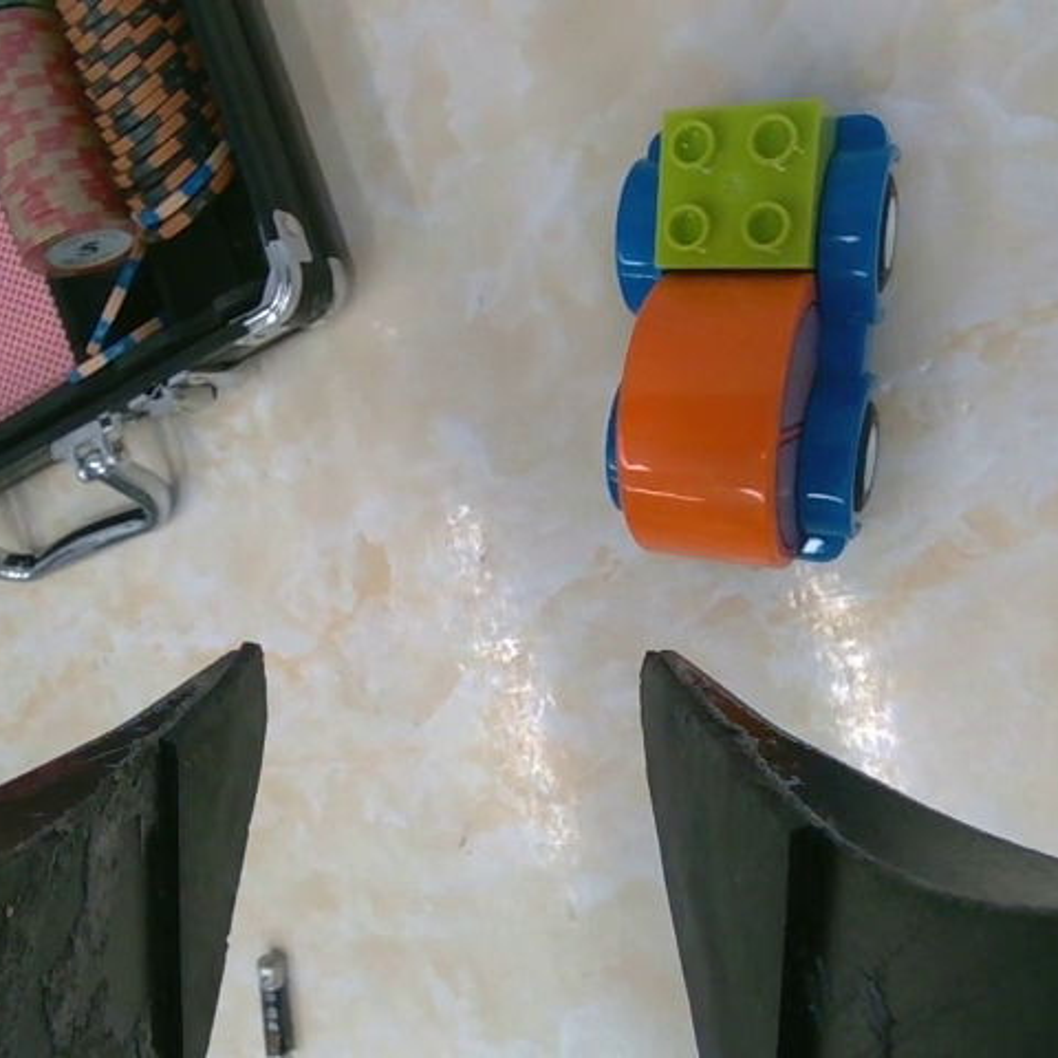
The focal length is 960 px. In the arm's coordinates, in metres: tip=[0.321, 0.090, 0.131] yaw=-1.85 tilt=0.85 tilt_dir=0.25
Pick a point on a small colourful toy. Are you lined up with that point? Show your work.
Small colourful toy: at (759, 197)
Going straight down, the gripper lands at: (686, 551)
Gap right in the image ≈ 0.025 m
Gap up in the image ≈ 0.080 m
Image right, in the arm's axes = (cos(yaw), sin(yaw)) = (cos(-1.85), sin(-1.85)) = (-0.276, -0.961)
Image up, in the arm's axes = (-sin(yaw), cos(yaw)) = (0.961, -0.276)
Move = gap right × image right + gap up × image up = 0.025 × (-0.276, -0.961) + 0.080 × (0.961, -0.276) = (0.070, -0.046) m
Target = tip + move = (0.321, 0.090) + (0.070, -0.046) = (0.391, 0.044) m
Length of the move = √(0.070² + (-0.046)²) = 0.084 m
Lined up (within 0.02 m)? 0.084 ≥ 0.02, so no
